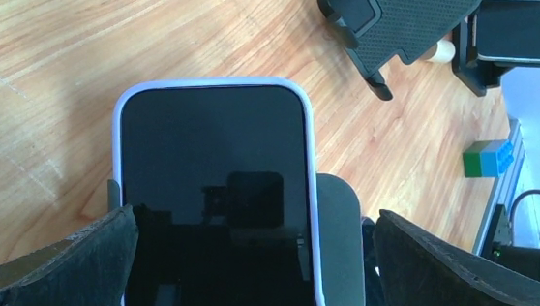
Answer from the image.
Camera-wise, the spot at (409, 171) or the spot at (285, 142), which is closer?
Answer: the spot at (285, 142)
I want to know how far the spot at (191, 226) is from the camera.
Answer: approximately 0.147 m
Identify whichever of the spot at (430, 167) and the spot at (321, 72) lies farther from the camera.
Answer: the spot at (430, 167)
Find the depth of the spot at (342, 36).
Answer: approximately 0.263 m
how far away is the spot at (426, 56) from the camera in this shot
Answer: approximately 0.415 m
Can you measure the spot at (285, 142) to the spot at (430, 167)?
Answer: approximately 0.331 m
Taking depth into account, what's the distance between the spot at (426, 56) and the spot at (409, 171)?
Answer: approximately 0.114 m
